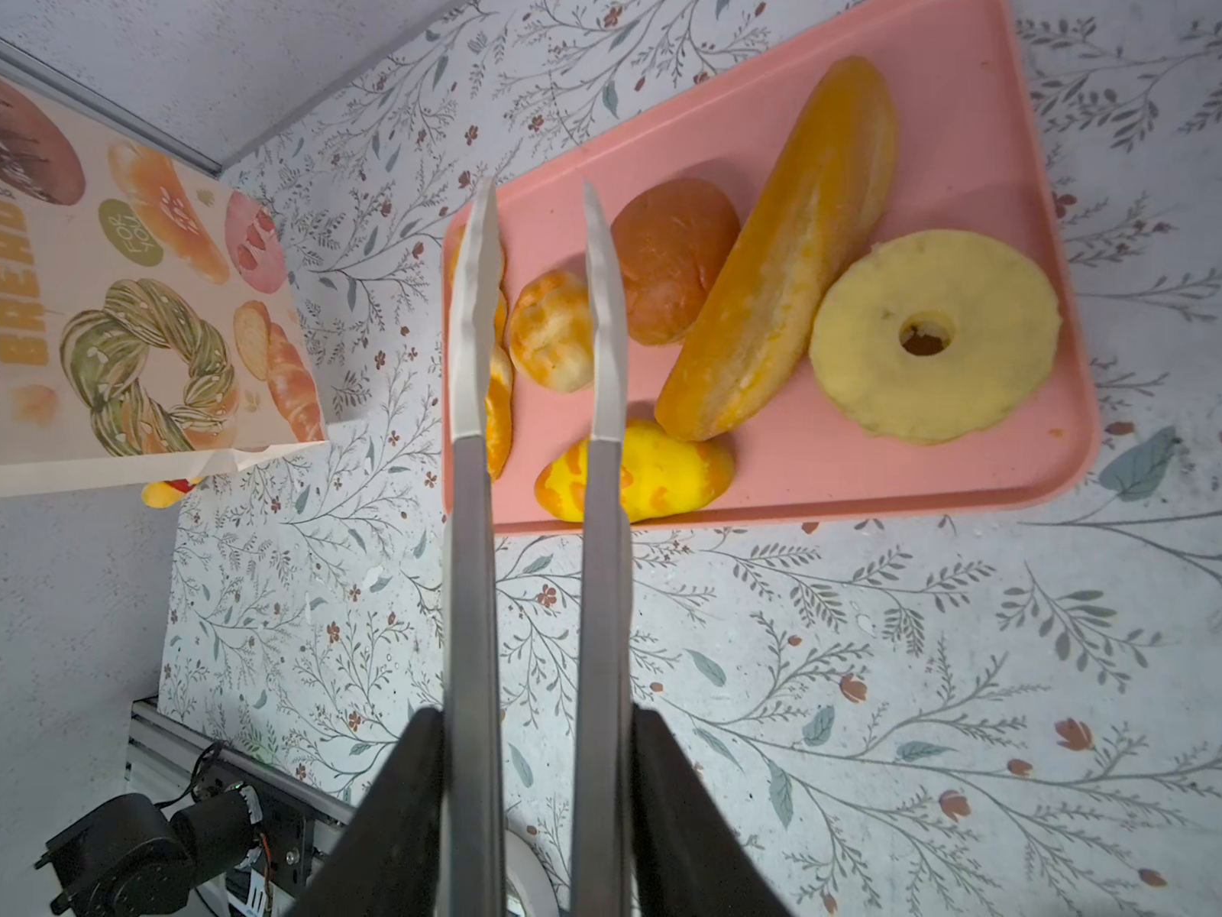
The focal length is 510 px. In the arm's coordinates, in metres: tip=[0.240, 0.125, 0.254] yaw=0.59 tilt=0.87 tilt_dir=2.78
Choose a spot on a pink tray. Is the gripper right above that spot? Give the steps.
Pink tray: at (816, 469)
Where the gripper would land: (534, 738)
Error right in the picture ≈ 0.029 m
Error up in the picture ≈ 0.076 m
Picture right, in the arm's axes = (cos(yaw), sin(yaw)) = (cos(0.59), sin(0.59)) = (0.831, 0.556)
Picture up, in the arm's axes = (-sin(yaw), cos(yaw)) = (-0.556, 0.831)
Move = error right · picture right + error up · picture up = 0.029 · (0.831, 0.556) + 0.076 · (-0.556, 0.831) = (-0.018, 0.079) m
Goal = tip + move = (0.240, 0.125) + (-0.018, 0.079) = (0.222, 0.204) m
Length of the move = √((-0.018)² + 0.079²) = 0.081 m
Lined up (within 0.02 m)? 0.081 ≥ 0.02, so no
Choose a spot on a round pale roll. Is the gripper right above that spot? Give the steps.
Round pale roll: at (934, 341)
Where the gripper would land: (534, 738)
Error right in the picture ≈ 0.085 m
Error up in the picture ≈ 0.122 m
Picture right, in the arm's axes = (cos(yaw), sin(yaw)) = (cos(0.59), sin(0.59)) = (0.831, 0.556)
Picture up, in the arm's axes = (-sin(yaw), cos(yaw)) = (-0.556, 0.831)
Move = error right · picture right + error up · picture up = 0.085 · (0.831, 0.556) + 0.122 · (-0.556, 0.831) = (0.003, 0.149) m
Goal = tip + move = (0.240, 0.125) + (0.003, 0.149) = (0.243, 0.274) m
Length of the move = √(0.003² + 0.149²) = 0.149 m
Lined up (within 0.02 m)? 0.149 ≥ 0.02, so no
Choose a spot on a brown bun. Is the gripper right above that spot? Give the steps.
Brown bun: at (674, 231)
Where the gripper would land: (534, 738)
Error right in the picture ≈ -0.025 m, ignoring height (the point only appears right of the landing spot because of the viewpoint)
Error up in the picture ≈ 0.203 m
Picture right, in the arm's axes = (cos(yaw), sin(yaw)) = (cos(0.59), sin(0.59)) = (0.831, 0.556)
Picture up, in the arm's axes = (-sin(yaw), cos(yaw)) = (-0.556, 0.831)
Move = error right · picture right + error up · picture up = -0.025 · (0.831, 0.556) + 0.203 · (-0.556, 0.831) = (-0.134, 0.155) m
Goal = tip + move = (0.240, 0.125) + (-0.134, 0.155) = (0.106, 0.280) m
Length of the move = √((-0.134)² + 0.155²) = 0.205 m
Lined up (within 0.02 m)? 0.205 ≥ 0.02, so no
